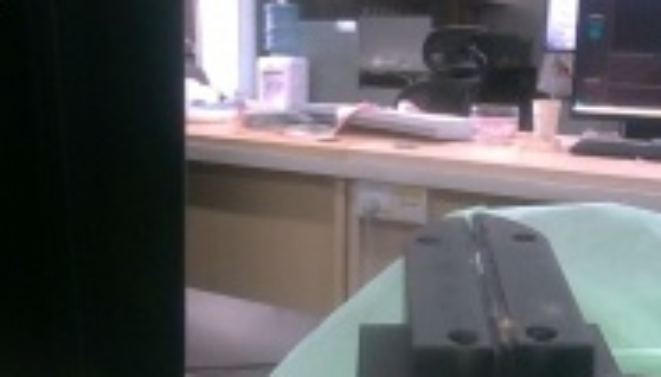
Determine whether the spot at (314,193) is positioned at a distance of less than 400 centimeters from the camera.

yes

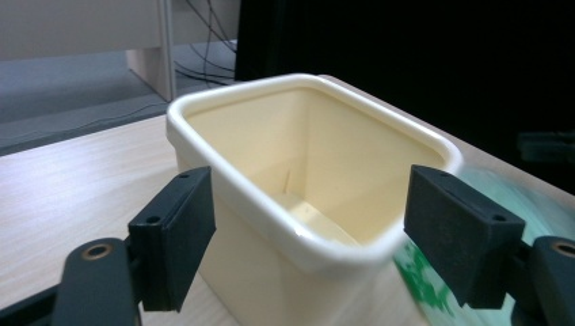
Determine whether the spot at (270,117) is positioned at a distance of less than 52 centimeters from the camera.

yes

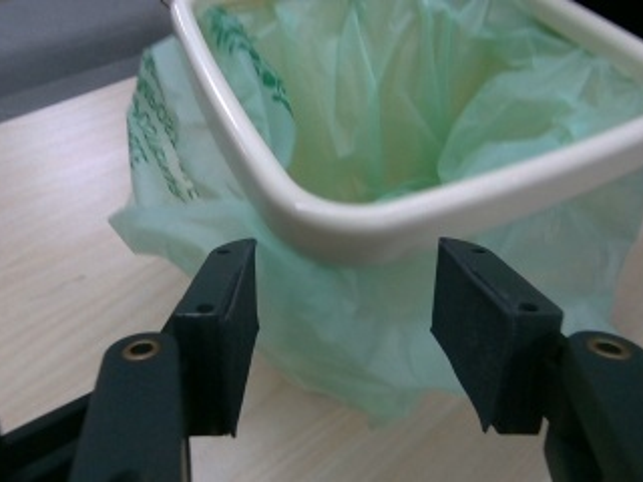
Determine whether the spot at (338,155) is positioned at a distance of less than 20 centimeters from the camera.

no

